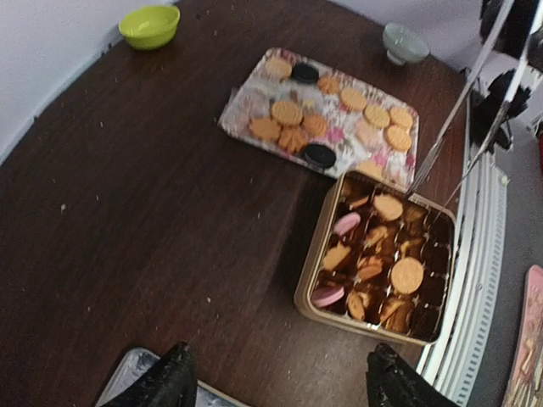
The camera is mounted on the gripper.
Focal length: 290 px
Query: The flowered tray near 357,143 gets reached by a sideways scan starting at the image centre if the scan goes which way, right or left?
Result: right
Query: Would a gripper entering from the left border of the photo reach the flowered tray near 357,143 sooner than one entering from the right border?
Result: no
